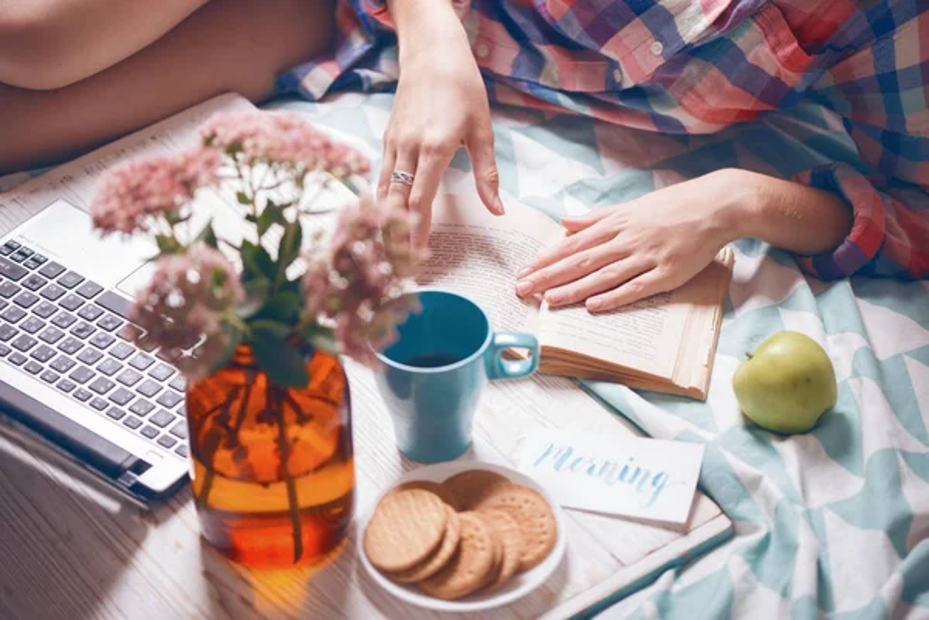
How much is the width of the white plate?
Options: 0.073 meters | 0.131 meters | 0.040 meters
0.131 meters
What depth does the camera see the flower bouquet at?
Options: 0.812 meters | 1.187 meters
0.812 meters
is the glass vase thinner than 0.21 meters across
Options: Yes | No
Yes
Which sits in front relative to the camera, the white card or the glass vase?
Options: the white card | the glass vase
the glass vase
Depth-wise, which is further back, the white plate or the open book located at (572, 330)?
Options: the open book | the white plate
the open book
